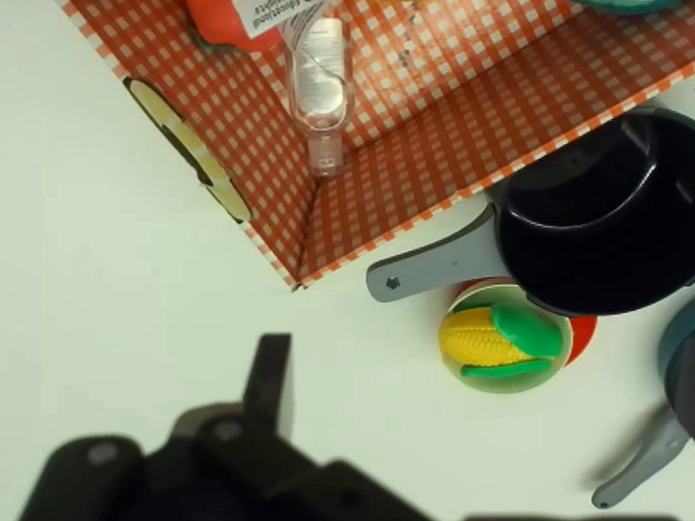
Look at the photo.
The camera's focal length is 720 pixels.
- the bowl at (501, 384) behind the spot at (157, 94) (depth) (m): 0.15
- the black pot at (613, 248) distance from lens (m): 0.42
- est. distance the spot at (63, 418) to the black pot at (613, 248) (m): 0.42
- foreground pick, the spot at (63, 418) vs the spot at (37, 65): spot at (37, 65)
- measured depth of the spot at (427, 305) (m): 0.49
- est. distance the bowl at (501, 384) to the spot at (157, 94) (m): 0.28
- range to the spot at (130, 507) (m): 0.10
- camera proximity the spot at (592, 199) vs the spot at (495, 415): spot at (592, 199)
